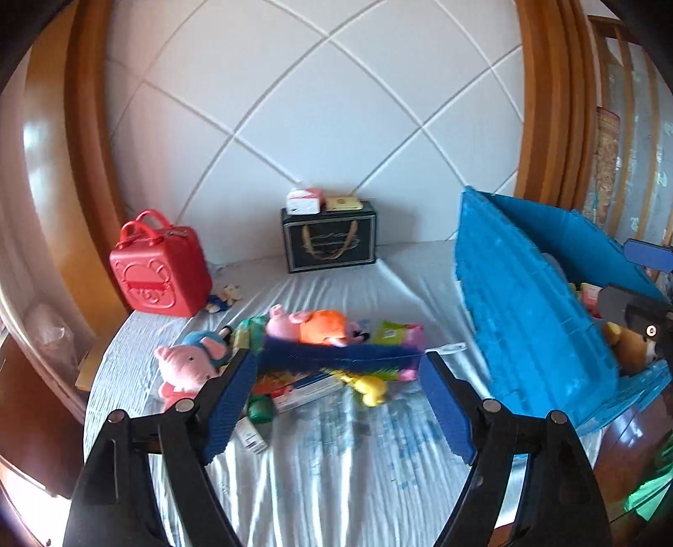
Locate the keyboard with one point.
I don't see the keyboard anywhere in the frame.
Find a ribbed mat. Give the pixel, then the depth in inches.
This image doesn't seem to have a ribbed mat in it.
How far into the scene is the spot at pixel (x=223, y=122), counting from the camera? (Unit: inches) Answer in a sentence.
The spot at pixel (x=223, y=122) lies at roughly 23.5 in from the camera.
